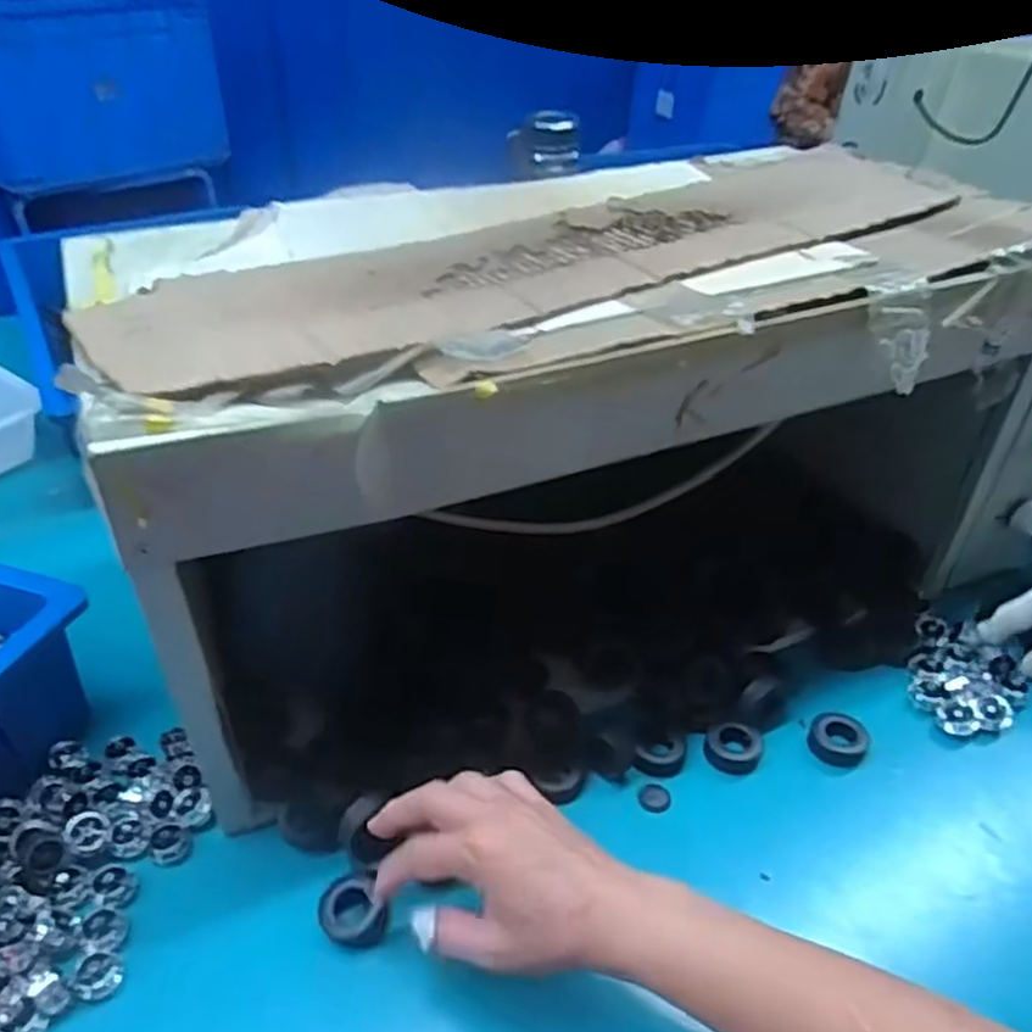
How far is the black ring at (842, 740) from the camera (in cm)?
55.5
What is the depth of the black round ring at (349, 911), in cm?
47.0
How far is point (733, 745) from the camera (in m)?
0.539
